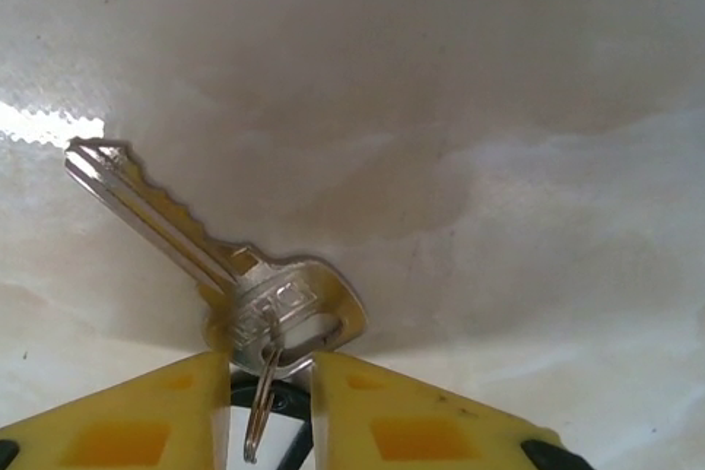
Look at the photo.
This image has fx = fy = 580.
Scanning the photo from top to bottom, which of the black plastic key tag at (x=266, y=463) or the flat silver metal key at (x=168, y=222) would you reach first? the flat silver metal key
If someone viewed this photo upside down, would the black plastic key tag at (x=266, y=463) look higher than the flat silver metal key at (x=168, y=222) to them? yes
